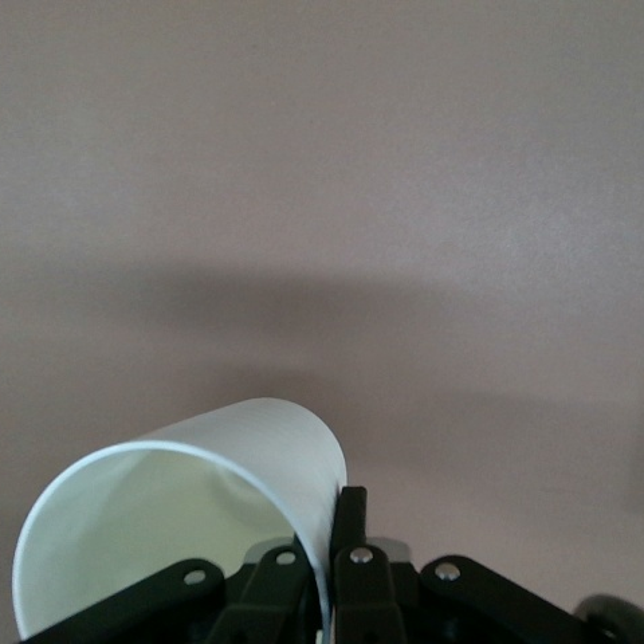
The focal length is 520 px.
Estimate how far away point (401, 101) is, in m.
0.264
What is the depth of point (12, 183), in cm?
28.3
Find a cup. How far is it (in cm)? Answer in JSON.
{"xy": [146, 506], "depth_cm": 16.4}
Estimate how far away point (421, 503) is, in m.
0.287
